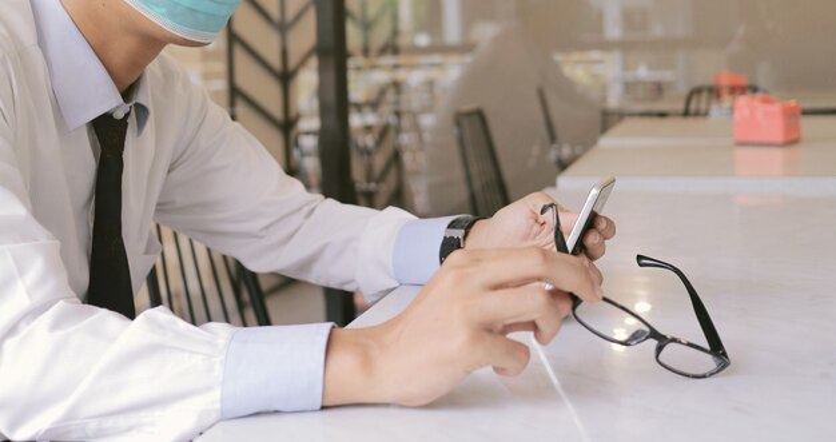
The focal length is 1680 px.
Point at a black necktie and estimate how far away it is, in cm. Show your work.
Position in the image: (108, 223)
Opposite edges: (108, 114), (111, 309)
Size in pixels = sqrt((111 - 108)^2 + (309 - 114)^2) = 195 px
Real size ≈ 19.5 cm
Distance from the camera = focal length * real size / size in pixels = 1680 * 19.5 / 195 = 168.0 cm
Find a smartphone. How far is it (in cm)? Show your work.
Position in the image: (589, 214)
Opposite edges: (570, 250), (609, 176)
Size in pixels = sqrt((609 - 570)^2 + (250 - 176)^2) = 84 px
Real size ≈ 7.1 cm
Distance from the camera = focal length * real size / size in pixels = 1680 * 7.1 / 84 = 142.0 cm
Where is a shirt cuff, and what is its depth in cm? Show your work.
Position in the image: (274, 370)
Opposite edges: (221, 397), (333, 326)
Size in pixels = sqrt((333 - 221)^2 + (397 - 326)^2) = 133 px
Real size ≈ 10.2 cm
Distance from the camera = focal length * real size / size in pixels = 1680 * 10.2 / 133 = 128.8 cm
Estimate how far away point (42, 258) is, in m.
1.326
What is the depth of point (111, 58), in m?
1.652
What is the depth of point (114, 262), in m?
1.681
